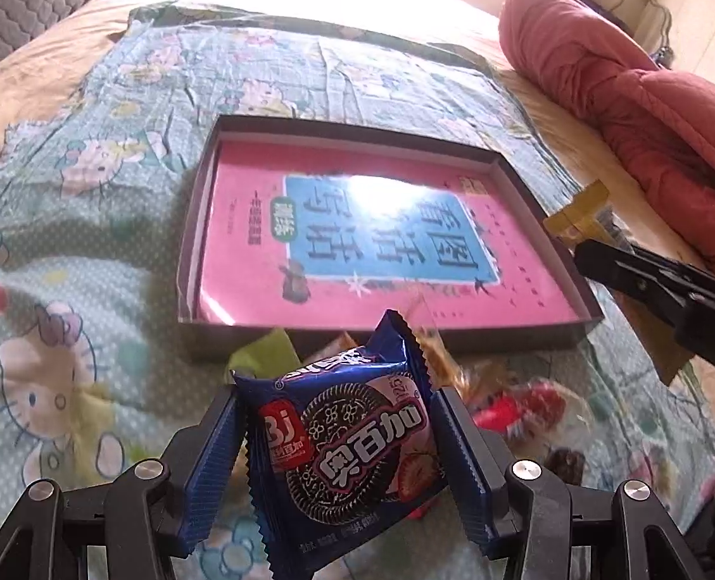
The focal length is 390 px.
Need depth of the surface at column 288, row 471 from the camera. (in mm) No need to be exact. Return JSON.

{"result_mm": 98}

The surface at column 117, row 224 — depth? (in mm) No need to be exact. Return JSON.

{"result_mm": 239}

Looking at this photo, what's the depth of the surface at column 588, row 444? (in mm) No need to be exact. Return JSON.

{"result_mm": 227}

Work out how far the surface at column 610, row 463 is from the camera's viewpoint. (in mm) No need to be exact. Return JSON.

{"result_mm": 217}

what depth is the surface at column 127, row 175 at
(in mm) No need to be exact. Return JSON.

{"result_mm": 263}

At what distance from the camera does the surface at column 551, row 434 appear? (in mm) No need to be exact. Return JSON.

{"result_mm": 205}

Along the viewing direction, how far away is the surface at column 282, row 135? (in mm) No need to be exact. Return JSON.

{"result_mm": 338}

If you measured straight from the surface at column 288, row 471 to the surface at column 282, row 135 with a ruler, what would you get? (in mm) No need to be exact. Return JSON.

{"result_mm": 313}

